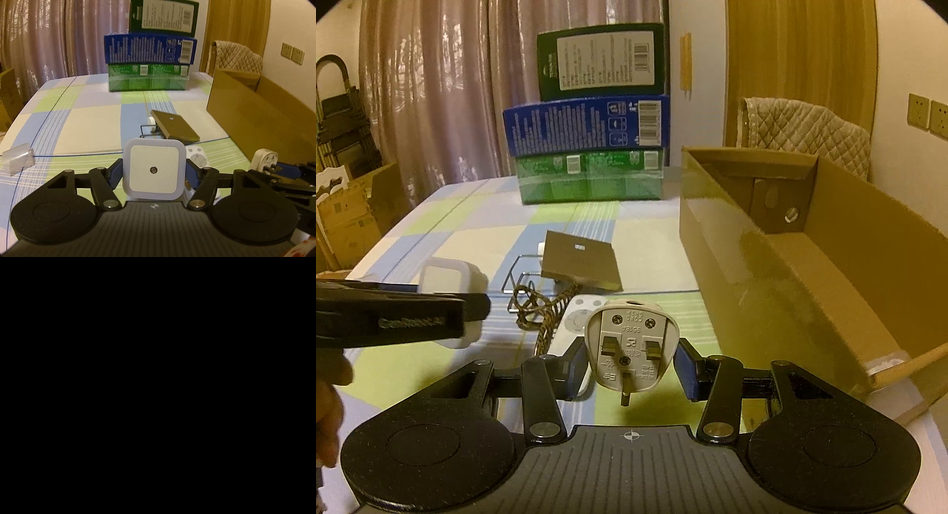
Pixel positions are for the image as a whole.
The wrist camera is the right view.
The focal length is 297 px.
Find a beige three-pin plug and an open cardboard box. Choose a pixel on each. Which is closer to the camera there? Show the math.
Beige three-pin plug: at (630, 340), depth ≈ 13.5 cm
Open cardboard box: at (829, 253), depth ≈ 35.3 cm
Comparison: 13.5 < 35.3
Closer to the camera: beige three-pin plug
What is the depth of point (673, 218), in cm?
46.4
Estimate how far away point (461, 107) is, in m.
1.207
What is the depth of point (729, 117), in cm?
61.0
